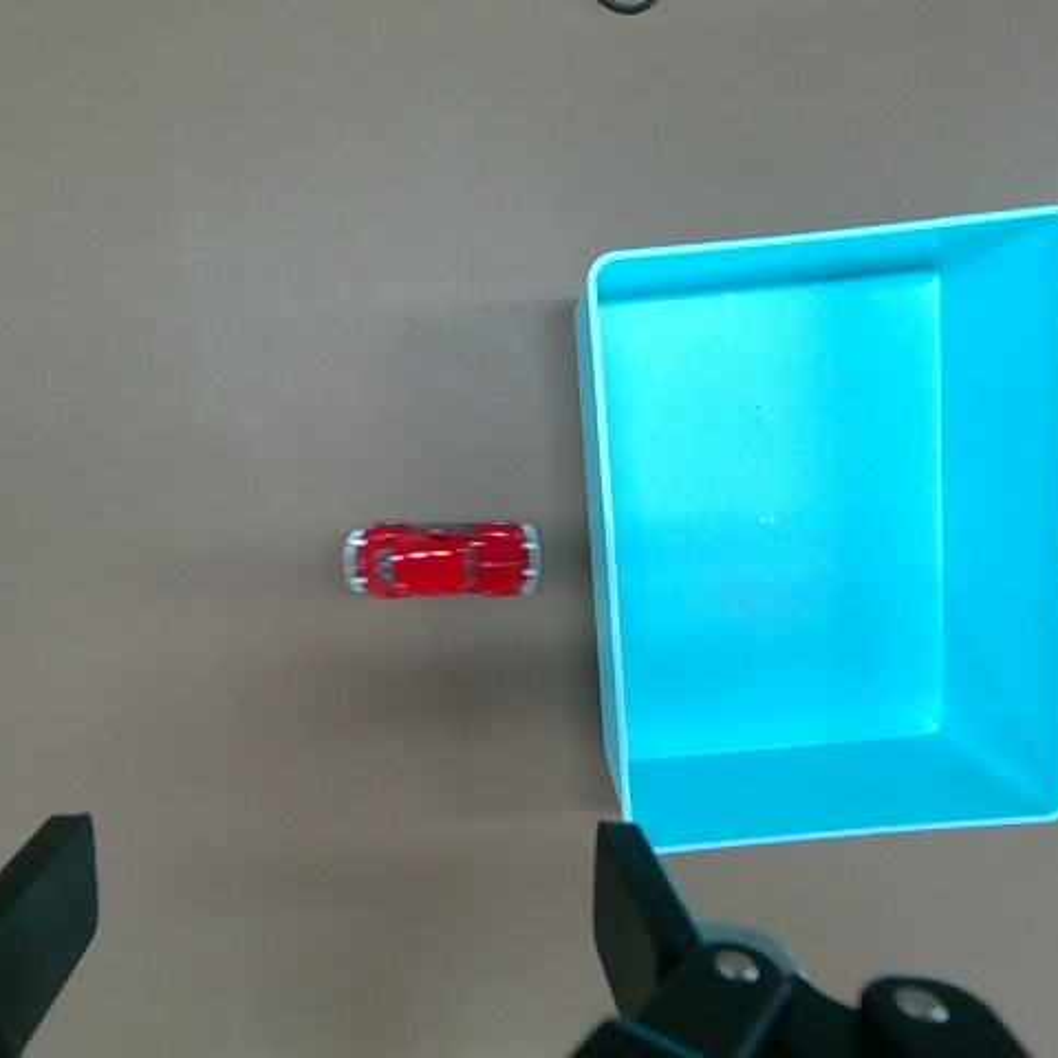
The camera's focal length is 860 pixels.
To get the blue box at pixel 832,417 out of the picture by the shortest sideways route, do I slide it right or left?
right
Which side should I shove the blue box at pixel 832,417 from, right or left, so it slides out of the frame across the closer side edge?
left
